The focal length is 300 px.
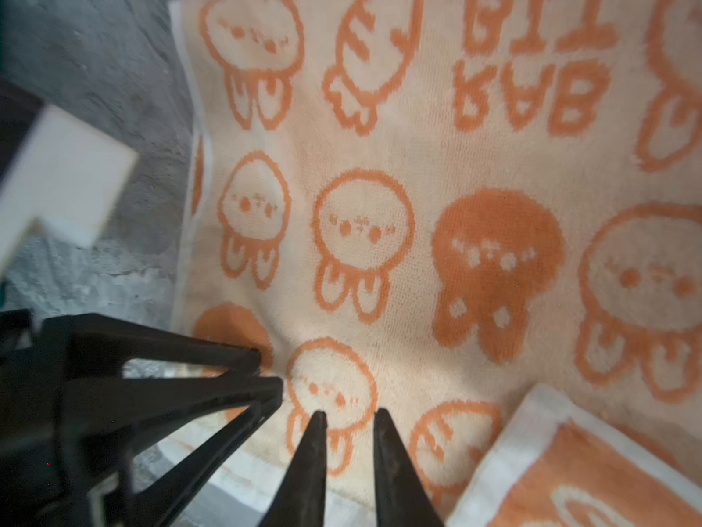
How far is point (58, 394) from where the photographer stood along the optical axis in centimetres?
8.5

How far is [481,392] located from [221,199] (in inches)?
6.27

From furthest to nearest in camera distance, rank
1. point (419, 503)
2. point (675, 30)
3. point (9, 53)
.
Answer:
point (9, 53) > point (675, 30) > point (419, 503)

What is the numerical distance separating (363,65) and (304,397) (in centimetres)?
15.2

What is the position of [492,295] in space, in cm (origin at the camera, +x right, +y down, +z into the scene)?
(5.9, 1.3, 12.4)

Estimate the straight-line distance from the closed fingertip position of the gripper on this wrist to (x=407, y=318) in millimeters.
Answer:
56

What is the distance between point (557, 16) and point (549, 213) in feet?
0.215

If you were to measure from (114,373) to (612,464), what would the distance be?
0.195 m

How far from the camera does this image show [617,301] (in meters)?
0.112

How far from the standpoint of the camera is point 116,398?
90 mm

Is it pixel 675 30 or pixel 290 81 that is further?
pixel 290 81

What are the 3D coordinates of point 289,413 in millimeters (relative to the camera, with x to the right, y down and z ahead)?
(-33, 75, 158)

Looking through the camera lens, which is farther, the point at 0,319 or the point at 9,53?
the point at 9,53

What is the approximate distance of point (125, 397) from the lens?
0.092 metres

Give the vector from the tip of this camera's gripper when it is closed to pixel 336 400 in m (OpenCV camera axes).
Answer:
(-0.006, 0.015, 0.053)

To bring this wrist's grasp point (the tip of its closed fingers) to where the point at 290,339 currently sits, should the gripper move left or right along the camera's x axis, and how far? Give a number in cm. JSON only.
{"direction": "left", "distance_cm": 3.0}

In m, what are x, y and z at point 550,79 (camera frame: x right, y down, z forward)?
(0.074, -0.064, 0.108)

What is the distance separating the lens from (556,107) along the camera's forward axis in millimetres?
108

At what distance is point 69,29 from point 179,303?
188 mm

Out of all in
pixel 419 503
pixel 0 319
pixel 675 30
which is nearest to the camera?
pixel 419 503

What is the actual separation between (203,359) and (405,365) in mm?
96

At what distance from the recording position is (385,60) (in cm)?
12.4

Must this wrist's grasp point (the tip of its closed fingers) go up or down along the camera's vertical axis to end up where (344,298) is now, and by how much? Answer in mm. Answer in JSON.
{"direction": "up", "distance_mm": 33}

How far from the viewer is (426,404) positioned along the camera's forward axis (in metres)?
0.137

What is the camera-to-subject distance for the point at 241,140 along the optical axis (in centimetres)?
15.5

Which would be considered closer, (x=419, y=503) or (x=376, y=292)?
(x=419, y=503)

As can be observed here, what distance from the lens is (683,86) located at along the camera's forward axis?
9.6 cm
